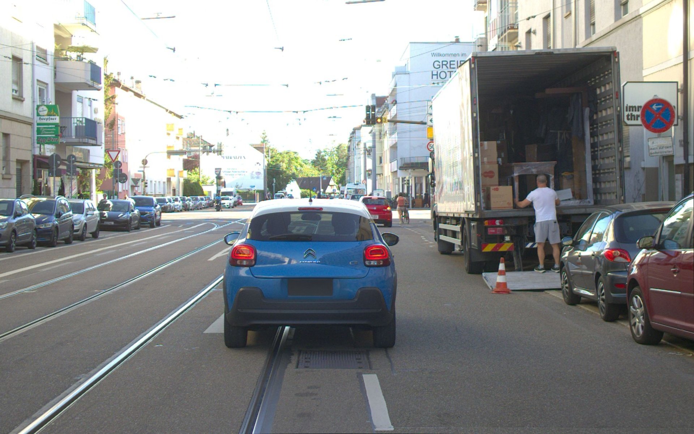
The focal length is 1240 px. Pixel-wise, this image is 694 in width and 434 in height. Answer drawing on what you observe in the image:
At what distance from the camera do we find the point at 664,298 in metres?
12.3

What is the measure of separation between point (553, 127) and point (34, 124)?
32.1 metres

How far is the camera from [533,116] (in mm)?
28253

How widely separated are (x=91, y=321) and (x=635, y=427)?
8380 mm

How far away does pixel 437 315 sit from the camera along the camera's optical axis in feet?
51.6

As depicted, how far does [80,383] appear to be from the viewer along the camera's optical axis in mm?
9983

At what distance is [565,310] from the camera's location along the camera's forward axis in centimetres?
1686

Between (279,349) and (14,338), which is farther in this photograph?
(14,338)

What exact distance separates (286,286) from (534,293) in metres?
9.25

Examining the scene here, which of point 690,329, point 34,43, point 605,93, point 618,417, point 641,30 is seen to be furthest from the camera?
point 34,43

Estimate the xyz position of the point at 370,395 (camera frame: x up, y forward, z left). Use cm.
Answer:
(-136, 930, -19)

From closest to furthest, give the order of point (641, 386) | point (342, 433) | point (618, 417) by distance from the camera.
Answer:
point (342, 433) < point (618, 417) < point (641, 386)

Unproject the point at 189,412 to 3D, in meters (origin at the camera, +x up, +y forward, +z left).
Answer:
(-1.40, 8.73, 1.10)

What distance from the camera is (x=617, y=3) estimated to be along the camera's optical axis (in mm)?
31676

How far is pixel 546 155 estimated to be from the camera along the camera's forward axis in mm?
24290

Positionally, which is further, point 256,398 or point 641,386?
point 641,386

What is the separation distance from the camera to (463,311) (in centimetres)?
1639

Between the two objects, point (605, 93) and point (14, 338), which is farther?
point (605, 93)

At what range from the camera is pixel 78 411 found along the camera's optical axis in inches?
343

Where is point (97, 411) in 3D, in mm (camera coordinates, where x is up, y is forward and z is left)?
(-1384, 8702, 1739)

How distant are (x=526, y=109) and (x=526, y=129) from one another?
63 cm

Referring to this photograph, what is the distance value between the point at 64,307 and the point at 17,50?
3462cm

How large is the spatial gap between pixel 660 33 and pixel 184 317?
52.7 ft
